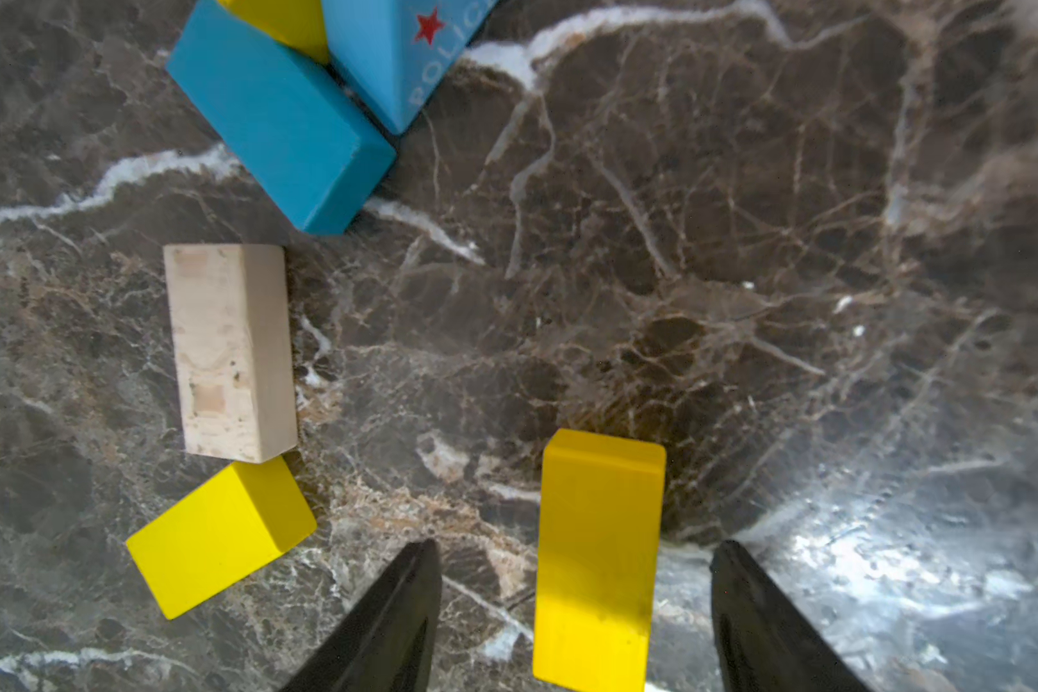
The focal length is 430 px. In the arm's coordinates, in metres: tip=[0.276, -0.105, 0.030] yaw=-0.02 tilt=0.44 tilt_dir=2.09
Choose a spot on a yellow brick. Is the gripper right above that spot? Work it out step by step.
Yellow brick: pixel (595, 563)
Where the gripper would land: (570, 564)
Offset right in the image ≈ 0.005 m
Offset up in the image ≈ 0.001 m
Image right, in the arm's axes = (cos(yaw), sin(yaw)) = (cos(-0.02), sin(-0.02)) = (1.000, -0.020)
Image up, in the arm's axes = (-sin(yaw), cos(yaw)) = (0.020, 1.000)
Move = offset right * image right + offset up * image up = 0.005 * (1.000, -0.020) + 0.001 * (0.020, 1.000) = (0.005, 0.001) m
Goal = tip + move = (0.276, -0.105) + (0.005, 0.001) = (0.281, -0.104) m
Length of the move = sqrt(0.005^2 + 0.001^2) = 0.005 m
Lined up (within 0.02 m)? 0.005 < 0.02, so yes
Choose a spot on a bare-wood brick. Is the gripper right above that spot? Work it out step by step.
Bare-wood brick: pixel (230, 353)
Where the gripper would land: (570, 564)
Offset right in the image ≈ -0.102 m
Offset up in the image ≈ 0.039 m
Image right, in the arm's axes = (cos(yaw), sin(yaw)) = (cos(-0.02), sin(-0.02)) = (1.000, -0.020)
Image up, in the arm's axes = (-sin(yaw), cos(yaw)) = (0.020, 1.000)
Move = offset right * image right + offset up * image up = -0.102 * (1.000, -0.020) + 0.039 * (0.020, 1.000) = (-0.101, 0.041) m
Goal = tip + move = (0.276, -0.105) + (-0.101, 0.041) = (0.175, -0.064) m
Length of the move = sqrt((-0.101)^2 + 0.041^2) = 0.109 m
Lined up (within 0.02 m)? 0.109 >= 0.02, so no
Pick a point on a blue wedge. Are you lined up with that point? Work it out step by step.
Blue wedge: pixel (414, 23)
Where the gripper would land: (570, 564)
Offset right in the image ≈ -0.035 m
Offset up in the image ≈ 0.110 m
Image right, in the arm's axes = (cos(yaw), sin(yaw)) = (cos(-0.02), sin(-0.02)) = (1.000, -0.020)
Image up, in the arm's axes = (-sin(yaw), cos(yaw)) = (0.020, 1.000)
Move = offset right * image right + offset up * image up = -0.035 * (1.000, -0.020) + 0.110 * (0.020, 1.000) = (-0.033, 0.111) m
Goal = tip + move = (0.276, -0.105) + (-0.033, 0.111) = (0.243, 0.006) m
Length of the move = sqrt((-0.033)^2 + 0.111^2) = 0.116 m
Lined up (within 0.02 m)? 0.116 >= 0.02, so no
